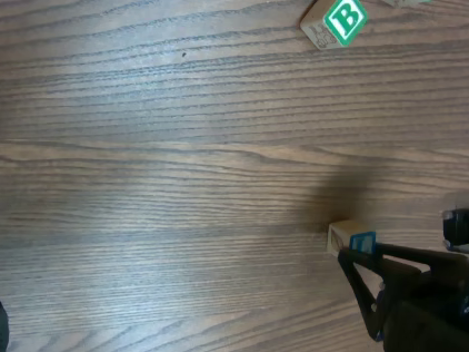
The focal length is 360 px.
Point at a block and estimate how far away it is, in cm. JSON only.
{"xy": [350, 235], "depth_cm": 33.2}
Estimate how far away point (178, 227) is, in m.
0.30
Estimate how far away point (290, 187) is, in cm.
32.7
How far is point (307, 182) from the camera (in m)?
0.33
